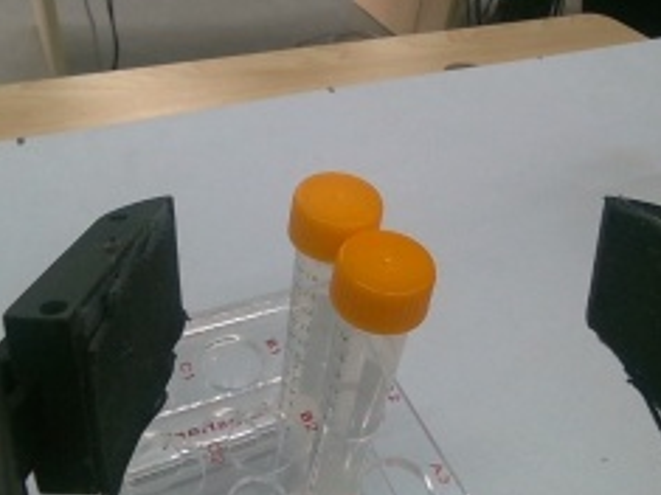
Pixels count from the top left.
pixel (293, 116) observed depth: 391 mm
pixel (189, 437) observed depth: 148 mm
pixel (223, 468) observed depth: 143 mm
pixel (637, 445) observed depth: 243 mm
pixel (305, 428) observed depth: 153 mm
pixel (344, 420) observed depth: 152 mm
